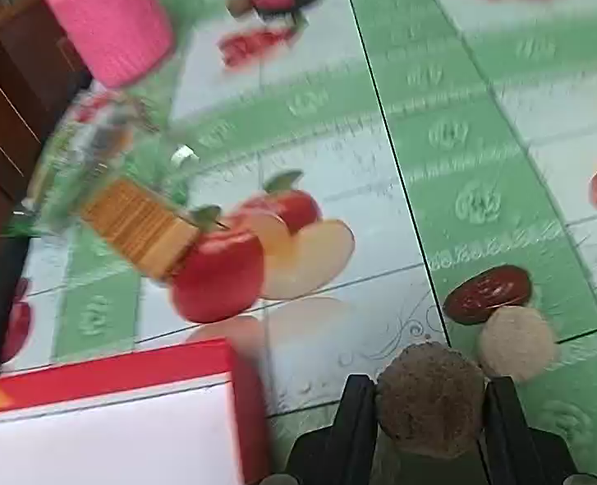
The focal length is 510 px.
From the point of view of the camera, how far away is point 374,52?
29.5 cm

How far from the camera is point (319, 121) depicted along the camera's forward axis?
270 mm

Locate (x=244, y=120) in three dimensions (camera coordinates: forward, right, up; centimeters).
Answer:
(29.5, -3.4, 7.1)

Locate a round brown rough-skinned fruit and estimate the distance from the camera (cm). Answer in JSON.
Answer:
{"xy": [430, 412], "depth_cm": 10.8}

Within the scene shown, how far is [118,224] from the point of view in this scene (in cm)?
25.7

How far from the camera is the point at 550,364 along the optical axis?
153 mm

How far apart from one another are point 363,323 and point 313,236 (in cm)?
5.1

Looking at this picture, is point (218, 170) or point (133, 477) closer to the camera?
point (133, 477)

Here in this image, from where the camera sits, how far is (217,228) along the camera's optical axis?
0.247 m

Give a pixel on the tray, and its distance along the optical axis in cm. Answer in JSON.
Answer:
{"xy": [50, 385], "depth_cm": 19.0}

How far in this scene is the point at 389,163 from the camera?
234 mm

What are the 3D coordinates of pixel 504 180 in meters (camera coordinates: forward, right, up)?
(0.204, 0.088, 0.027)

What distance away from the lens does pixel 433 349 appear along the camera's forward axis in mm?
117

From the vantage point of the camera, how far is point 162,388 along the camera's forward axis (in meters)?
0.190

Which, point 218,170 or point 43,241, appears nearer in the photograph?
point 218,170

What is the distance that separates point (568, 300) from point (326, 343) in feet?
0.302

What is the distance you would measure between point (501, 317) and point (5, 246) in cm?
31.7

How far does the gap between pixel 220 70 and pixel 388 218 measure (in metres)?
0.197

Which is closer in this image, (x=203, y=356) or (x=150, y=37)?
(x=203, y=356)
